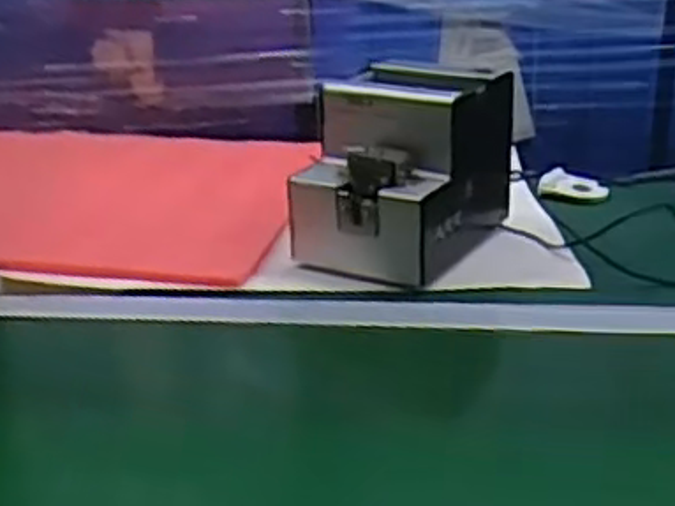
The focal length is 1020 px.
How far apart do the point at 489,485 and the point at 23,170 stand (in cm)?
64.6

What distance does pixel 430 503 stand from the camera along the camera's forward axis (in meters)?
1.24

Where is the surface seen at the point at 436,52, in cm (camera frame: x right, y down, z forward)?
(11.6, -23.5, 119.2)

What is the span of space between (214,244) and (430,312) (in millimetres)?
264

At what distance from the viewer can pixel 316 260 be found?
0.86 meters

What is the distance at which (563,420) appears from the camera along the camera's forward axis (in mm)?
1221

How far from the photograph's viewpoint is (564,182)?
1.04 metres

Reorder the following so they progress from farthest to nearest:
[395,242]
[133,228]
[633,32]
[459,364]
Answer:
[459,364] > [633,32] > [133,228] > [395,242]

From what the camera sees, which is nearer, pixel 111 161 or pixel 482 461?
pixel 111 161

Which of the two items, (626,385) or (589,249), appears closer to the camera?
(589,249)

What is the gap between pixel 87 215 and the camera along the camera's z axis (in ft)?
3.43

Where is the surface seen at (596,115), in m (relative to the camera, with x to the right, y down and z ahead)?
(0.304, -0.161, 1.179)

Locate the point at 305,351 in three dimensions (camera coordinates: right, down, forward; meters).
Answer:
(-0.040, 0.125, 1.284)

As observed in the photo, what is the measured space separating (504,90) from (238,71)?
0.42 meters

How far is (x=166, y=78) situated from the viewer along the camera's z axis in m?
1.21

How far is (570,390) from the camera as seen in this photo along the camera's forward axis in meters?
1.22

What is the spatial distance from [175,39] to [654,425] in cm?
72.1

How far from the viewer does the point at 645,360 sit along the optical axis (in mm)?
1196

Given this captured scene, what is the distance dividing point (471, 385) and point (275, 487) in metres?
0.28

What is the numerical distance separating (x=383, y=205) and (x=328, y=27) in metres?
0.45

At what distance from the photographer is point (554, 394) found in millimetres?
1227

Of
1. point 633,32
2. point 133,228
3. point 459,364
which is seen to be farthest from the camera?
point 459,364

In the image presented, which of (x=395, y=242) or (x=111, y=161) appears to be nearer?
(x=395, y=242)
